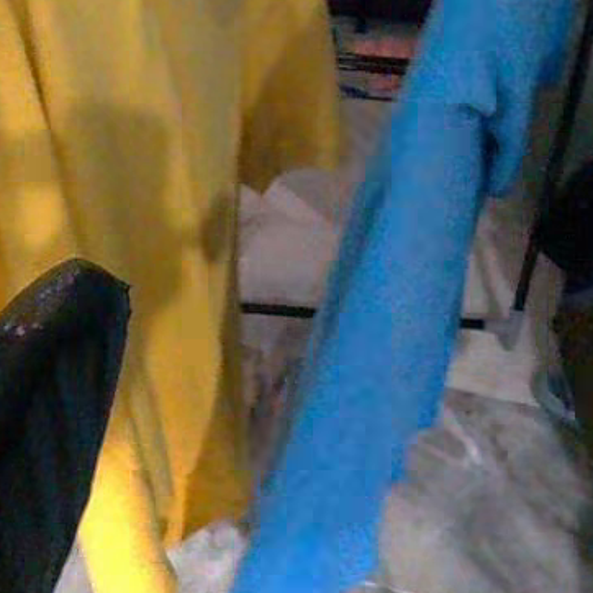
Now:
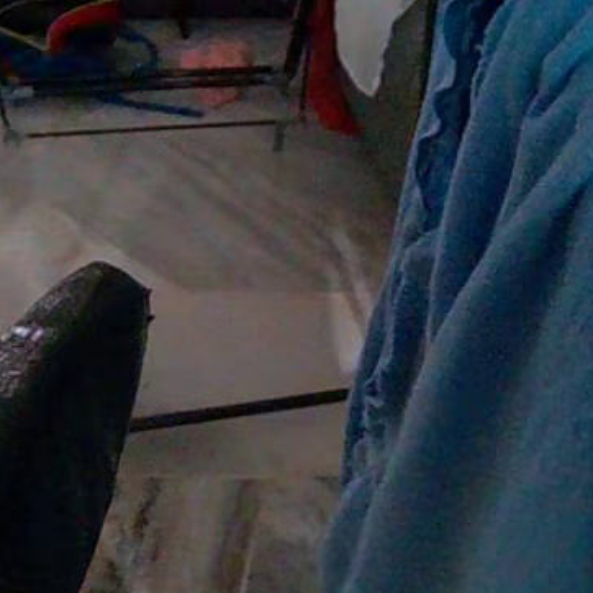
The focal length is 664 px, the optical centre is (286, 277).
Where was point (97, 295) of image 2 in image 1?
on the gripper
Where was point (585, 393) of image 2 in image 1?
on the gripper
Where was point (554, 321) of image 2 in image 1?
on the gripper
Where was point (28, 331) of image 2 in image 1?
on the gripper
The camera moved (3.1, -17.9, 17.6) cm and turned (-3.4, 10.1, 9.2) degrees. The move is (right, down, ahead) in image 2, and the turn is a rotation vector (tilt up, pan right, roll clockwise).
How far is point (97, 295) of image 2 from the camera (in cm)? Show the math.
Match in image 1: it moves with the camera, so can't triangulate
Depth by eye ≈ 8.3 cm
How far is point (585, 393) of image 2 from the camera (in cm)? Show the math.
Match in image 1: it moves with the camera, so can't triangulate
Depth by eye ≈ 6.5 cm
